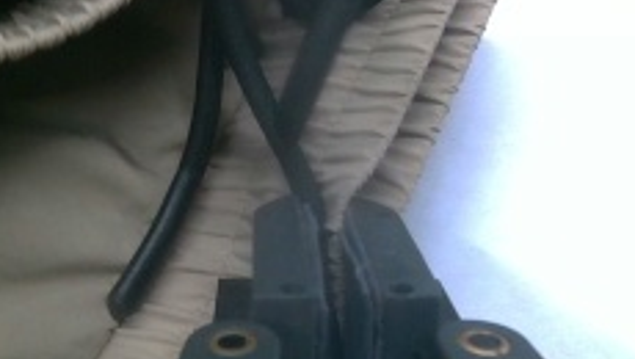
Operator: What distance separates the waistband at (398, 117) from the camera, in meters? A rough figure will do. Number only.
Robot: 0.12
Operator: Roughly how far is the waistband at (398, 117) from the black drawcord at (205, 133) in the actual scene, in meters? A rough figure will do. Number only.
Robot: 0.05
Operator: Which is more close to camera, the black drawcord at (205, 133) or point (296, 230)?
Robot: point (296, 230)
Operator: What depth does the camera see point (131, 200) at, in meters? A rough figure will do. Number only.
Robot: 0.15
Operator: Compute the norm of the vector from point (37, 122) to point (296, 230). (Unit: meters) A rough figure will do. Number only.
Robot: 0.10
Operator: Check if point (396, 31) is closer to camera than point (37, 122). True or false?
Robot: true
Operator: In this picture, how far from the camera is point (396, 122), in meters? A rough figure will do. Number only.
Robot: 0.12
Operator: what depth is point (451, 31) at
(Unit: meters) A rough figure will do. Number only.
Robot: 0.13
